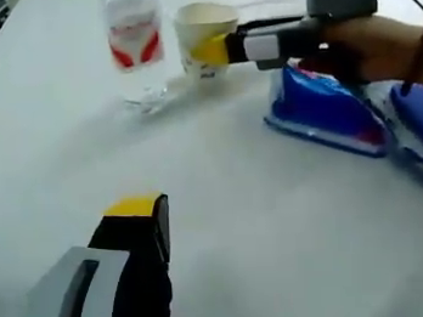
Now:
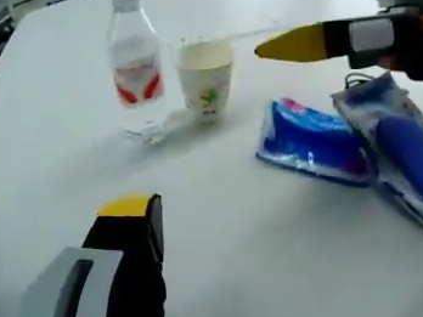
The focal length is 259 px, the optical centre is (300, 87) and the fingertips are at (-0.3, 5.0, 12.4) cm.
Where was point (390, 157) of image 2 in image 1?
[409, 123]
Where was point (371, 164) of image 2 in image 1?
[388, 131]
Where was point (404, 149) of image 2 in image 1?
out of view
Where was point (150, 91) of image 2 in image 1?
[148, 53]
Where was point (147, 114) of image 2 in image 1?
[145, 81]
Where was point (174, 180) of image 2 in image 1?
[176, 151]
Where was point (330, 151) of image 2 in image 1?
[343, 117]
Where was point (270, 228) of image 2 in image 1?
[275, 201]
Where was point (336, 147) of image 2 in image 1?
[349, 113]
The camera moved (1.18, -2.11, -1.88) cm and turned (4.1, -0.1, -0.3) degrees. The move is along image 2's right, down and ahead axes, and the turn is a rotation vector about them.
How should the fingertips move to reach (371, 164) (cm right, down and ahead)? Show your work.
Same point in image 1: (388, 131)
Lens distortion: small
Without the rotation = (388, 131) rotated by (-4.1, 0.1, 0.3) degrees = (390, 151)
Disparity in x = 390 - 371 = 19 px
Pixels from centre = 390 - 300 = 90 px
Depth = (focal length × move right - pixels from centre × move ahead) / disparity = (259 × 1.18 - 90 × (-1.88)) / 19 = (305.62 - (-169.2)) / 19 = 474.82 / 19 = 25.0 cm
Right of the camera ≈ 7.3 cm
Down from the camera ≈ 7.9 cm
From the fingertips = (right, down, depth) - fingertips = (7.3, 7.9, 25.0) - (-0.3, 5.0, 12.4) = (7.6, 2.9, 12.6) cm
Would the fingertips close on that exact spot? no
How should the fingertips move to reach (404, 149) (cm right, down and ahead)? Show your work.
Same point in image 1: out of view, so can't triangulate
Estimated depth ≈ 26.0 cm
Right of the camera ≈ 11.3 cm
Down from the camera ≈ 6.8 cm
From the fingertips = (right, down, depth) - fingertips = (11.3, 6.8, 26.0) - (-0.3, 5.0, 12.4) = (11.6, 1.8, 13.6) cm
Would the fingertips close on that exact spot? no
